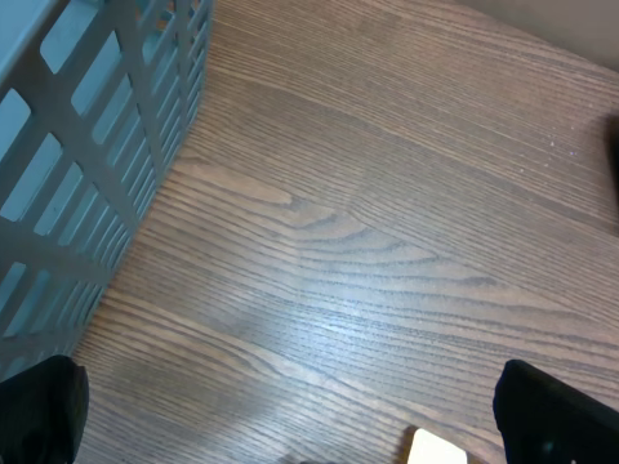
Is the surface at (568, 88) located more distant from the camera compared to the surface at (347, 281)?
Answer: Yes.
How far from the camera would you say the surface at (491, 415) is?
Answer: Around 13.4 inches.
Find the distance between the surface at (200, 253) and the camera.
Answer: Around 12.7 inches.
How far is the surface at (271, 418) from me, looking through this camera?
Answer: Around 12.0 inches.
